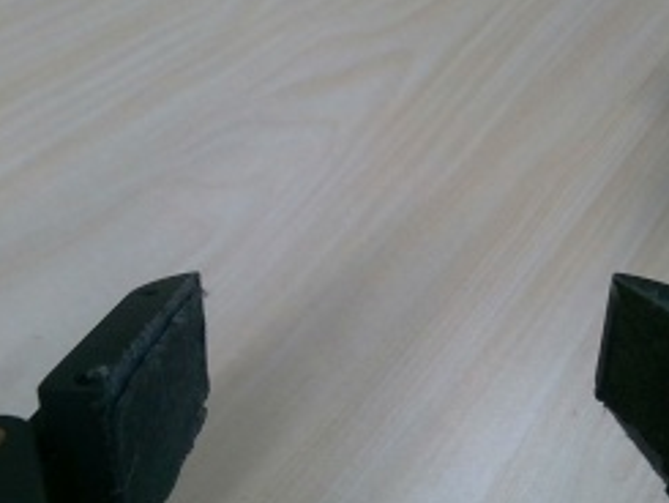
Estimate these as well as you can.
depth offset pixel (544,25) relative to pixel (219,86) ... 2.7 inches.
range to pixel (184,482) ... 6.6 inches.
farther from lens, pixel (520,15) or pixel (492,400) ... Pixel (520,15).
pixel (492,132) depth (from camera) ... 10.3 inches.
pixel (520,15) → pixel (522,203) length ... 4.6 inches.
pixel (522,203) distance to camera ... 9.7 inches.
